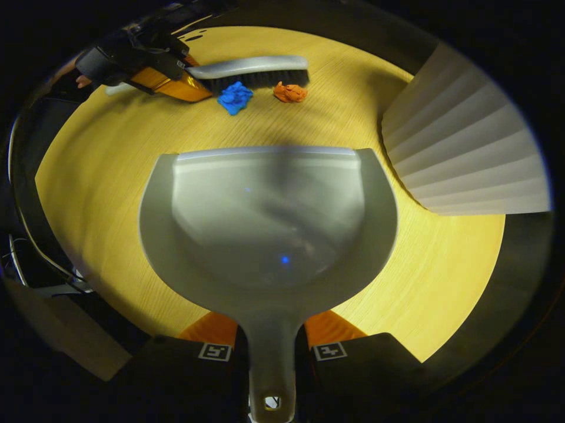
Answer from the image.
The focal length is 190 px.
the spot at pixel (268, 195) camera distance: 0.164 m.
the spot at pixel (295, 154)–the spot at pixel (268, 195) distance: 0.049 m.
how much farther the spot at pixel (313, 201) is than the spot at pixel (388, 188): 0.030 m.
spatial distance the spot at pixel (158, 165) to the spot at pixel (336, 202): 0.166 m.
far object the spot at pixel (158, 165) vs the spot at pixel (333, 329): The spot at pixel (158, 165).
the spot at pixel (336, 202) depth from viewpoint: 0.165 m.
